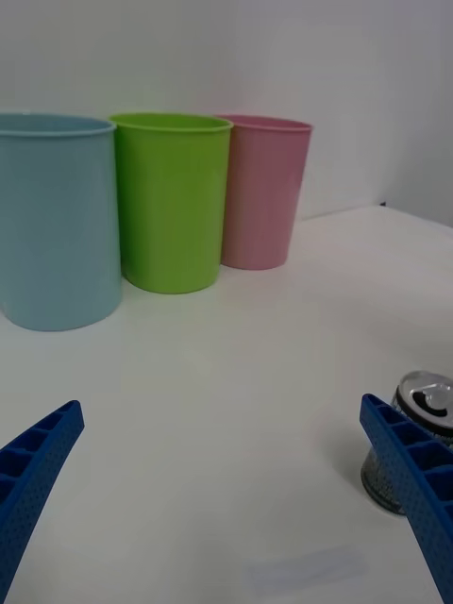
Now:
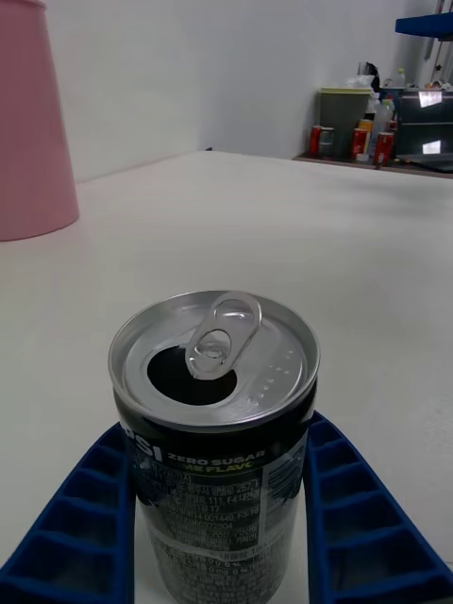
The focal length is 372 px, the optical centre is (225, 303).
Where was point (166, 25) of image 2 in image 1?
[378, 109]
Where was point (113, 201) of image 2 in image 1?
[309, 248]
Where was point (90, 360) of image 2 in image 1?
[313, 370]
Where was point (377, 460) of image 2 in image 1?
out of view
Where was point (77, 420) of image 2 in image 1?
[312, 402]
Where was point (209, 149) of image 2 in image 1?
[384, 204]
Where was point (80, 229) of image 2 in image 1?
[290, 270]
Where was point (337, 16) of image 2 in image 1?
out of view
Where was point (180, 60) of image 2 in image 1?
[381, 134]
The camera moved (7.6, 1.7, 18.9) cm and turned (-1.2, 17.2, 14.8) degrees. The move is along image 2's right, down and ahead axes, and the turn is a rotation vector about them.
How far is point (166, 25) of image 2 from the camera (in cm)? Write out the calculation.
Same point in image 1: (378, 109)
Lens distortion: small
Corrected for the turn = (378, 109) rotated by (1.2, -17.2, -14.8) degrees = (209, 92)
Shift in y = 92 - 25 = 67 px
Pixels from centre = 92 - 303 = -211 px
Depth = (focal length · move down - pixels from centre · move ahead) / shift = (372 · 1.7 - (-211) · 18.9) / 67 = (632.4 - (-3987.9)) / 67 = 4620.3 / 67 = 69.0 cm
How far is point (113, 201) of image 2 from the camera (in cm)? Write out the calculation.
Same point in image 1: (309, 248)
Lens distortion: small
Corrected for the turn = (309, 248) rotated by (1.2, -17.2, -14.8) degrees = (180, 236)
Shift in x = 180 - 113 = 67 px
Pixels from centre = 180 - 225 = -45 px
Depth = (focal length · move right - pixels from centre · move ahead) / shift = (372 · 7.6 - (-45) · 18.9) / 67 = (2827.2 - (-850.5)) / 67 = 3677.7 / 67 = 54.9 cm
